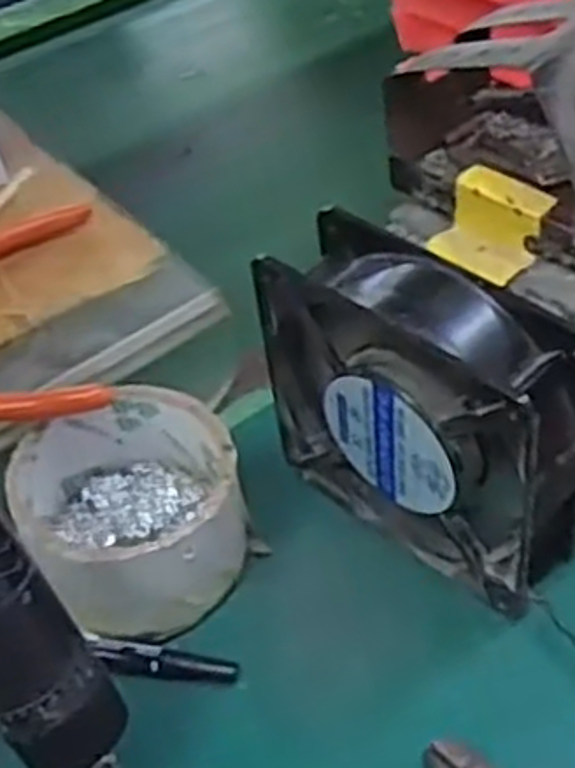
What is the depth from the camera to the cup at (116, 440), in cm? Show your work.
Edge pixels: (130, 384), (130, 639)
Actual span across the view: about 9.8 cm
Span in the image = 639 - 384 = 255 px
Focal length: about 1090 px
Depth = focal length * actual span / span in the image = 1090 * 9.8 / 255 = 41.9 cm
